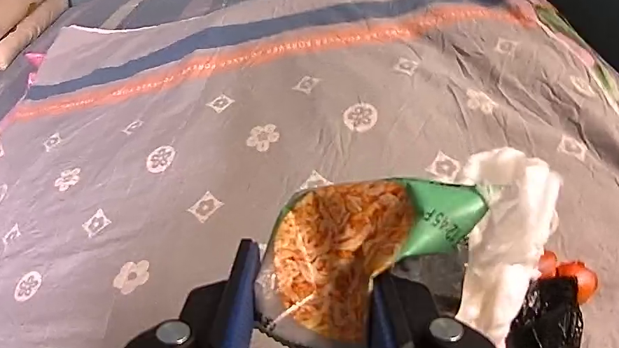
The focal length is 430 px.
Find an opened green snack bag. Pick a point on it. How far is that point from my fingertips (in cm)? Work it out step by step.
Where the fingertips would meet: at (305, 256), depth ≈ 13.1 cm
Opened green snack bag: at (349, 257), depth ≈ 10.4 cm
Ahead = object depth − fingertip depth = 10.4 − 13.1 = -2.7 cm
Right of the fingertips ≈ 1.1 cm
Down from the fingertips ≈ -0.7 cm
Straight-line distance = √(ahead² + right² + down²) = √((-2.7)² + 1.1² + (-0.7)²) = 3.0 cm
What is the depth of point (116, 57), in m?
0.859
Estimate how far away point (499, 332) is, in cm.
12.1
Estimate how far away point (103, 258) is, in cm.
46.8
